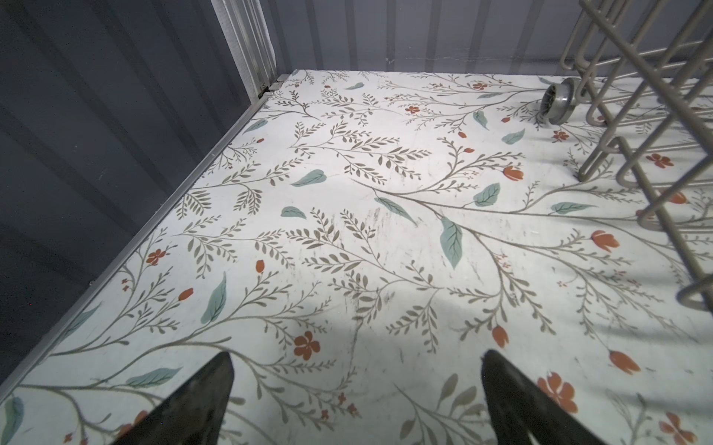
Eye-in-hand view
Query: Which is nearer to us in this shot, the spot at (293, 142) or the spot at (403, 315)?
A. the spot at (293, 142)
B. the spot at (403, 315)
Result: B.
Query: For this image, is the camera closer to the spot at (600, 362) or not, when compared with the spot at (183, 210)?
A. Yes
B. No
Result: A.
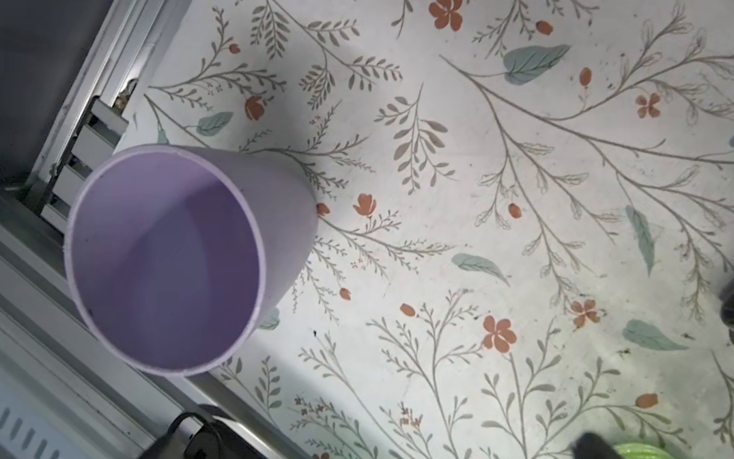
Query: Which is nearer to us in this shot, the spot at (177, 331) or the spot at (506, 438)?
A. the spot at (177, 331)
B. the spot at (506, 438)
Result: A.
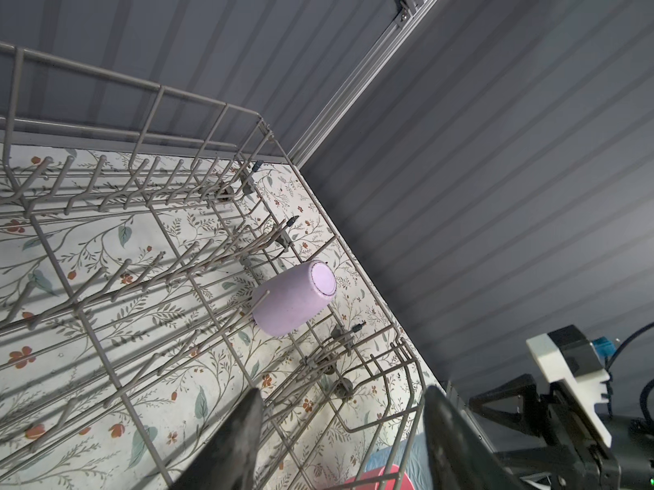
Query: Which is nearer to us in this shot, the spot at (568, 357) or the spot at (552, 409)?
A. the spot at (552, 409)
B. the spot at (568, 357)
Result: B.
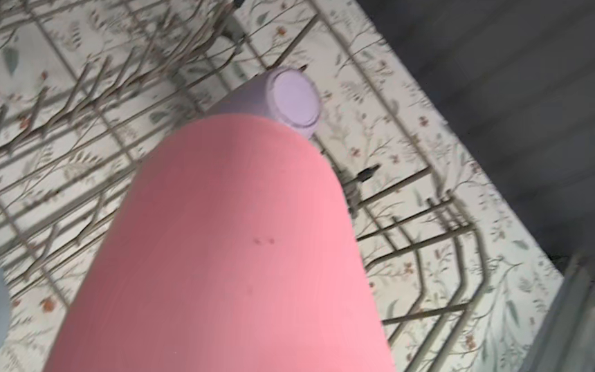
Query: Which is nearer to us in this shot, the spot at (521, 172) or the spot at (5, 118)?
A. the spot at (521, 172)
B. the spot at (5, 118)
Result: B.
